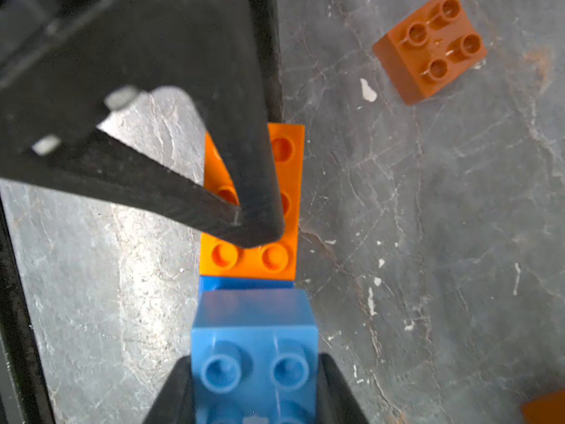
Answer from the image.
Give me the depth of the brown brick at column 430, row 45. Use a full sentence.
Answer:
The z-distance from the camera to the brown brick at column 430, row 45 is 14.3 cm.
Which is farther from the spot the photo was taken from, pixel column 116, row 170 or pixel column 529, row 132? Use a full sentence.
Answer:
Out of pixel column 116, row 170 and pixel column 529, row 132, the one further from the camera is pixel column 529, row 132.
distance from camera to the light blue brick at column 252, row 335? Use a full sentence.
Answer:
From the lens, the light blue brick at column 252, row 335 is about 8.5 cm away.
distance from camera to pixel column 150, row 418? Use a full sentence.
Answer:
From where the picture was taken, pixel column 150, row 418 is about 7.3 cm away.
Pick the nearer of pixel column 329, row 413 and pixel column 60, row 216. Use a full sentence.
Answer:
Of pixel column 329, row 413 and pixel column 60, row 216, nearest the camera position is pixel column 329, row 413.
Estimate how far from the lens pixel column 224, row 348 is. Use a full sentence.
Answer:
In camera coordinates, pixel column 224, row 348 has a depth of 8.3 cm.
depth from camera for pixel column 328, row 21
Use a full sentence.
Answer:
The distance from the camera to pixel column 328, row 21 is 15.6 cm.
Between the brown brick at column 430, row 45 and pixel column 150, row 418, how far is it? Use a full sentence.
Answer:
The vector from pixel column 150, row 418 to the brown brick at column 430, row 45 has a length of 15.7 cm.
